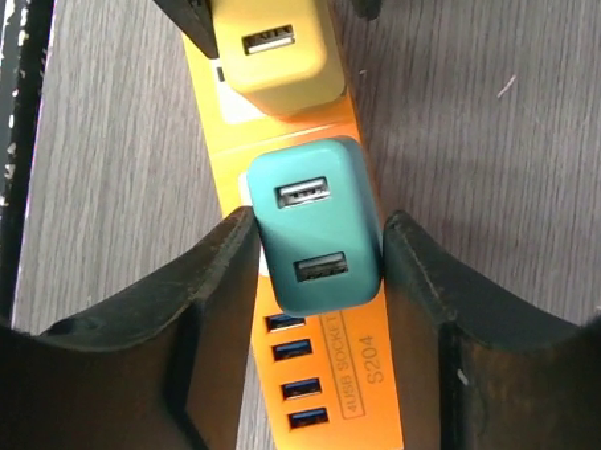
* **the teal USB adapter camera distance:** 5.2 inches.
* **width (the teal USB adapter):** 1.1 inches.
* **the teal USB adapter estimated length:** 1.5 inches.
